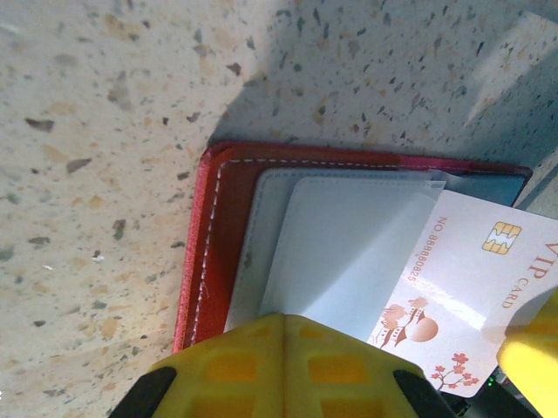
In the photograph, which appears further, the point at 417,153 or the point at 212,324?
the point at 417,153

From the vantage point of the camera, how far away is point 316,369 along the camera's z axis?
68mm

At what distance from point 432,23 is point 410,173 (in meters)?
0.038

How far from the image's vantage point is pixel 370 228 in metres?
0.096

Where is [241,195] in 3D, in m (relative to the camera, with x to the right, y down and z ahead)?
(-0.008, -0.003, 0.068)

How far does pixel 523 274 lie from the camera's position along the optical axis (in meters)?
0.110

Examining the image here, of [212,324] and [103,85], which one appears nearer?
[103,85]

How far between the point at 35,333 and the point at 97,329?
1.1cm

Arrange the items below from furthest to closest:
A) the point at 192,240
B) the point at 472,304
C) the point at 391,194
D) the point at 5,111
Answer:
the point at 472,304
the point at 391,194
the point at 192,240
the point at 5,111

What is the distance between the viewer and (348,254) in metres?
0.096

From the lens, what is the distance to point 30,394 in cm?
6.9

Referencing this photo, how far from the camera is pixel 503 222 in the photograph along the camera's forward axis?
10.6 centimetres

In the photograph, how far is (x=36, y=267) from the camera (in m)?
0.057

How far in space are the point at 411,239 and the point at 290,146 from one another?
0.062m

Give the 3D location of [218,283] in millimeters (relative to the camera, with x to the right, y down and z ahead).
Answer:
(-13, 17, 75)

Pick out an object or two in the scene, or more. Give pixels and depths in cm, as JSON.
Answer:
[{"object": "holder", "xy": [228, 236], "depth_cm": 7.0}, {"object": "speckled table", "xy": [105, 131], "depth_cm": 5.3}, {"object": "card", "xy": [471, 279], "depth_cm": 11.6}]

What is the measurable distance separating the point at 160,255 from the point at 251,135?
0.101ft

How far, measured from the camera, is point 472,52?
3.69 inches
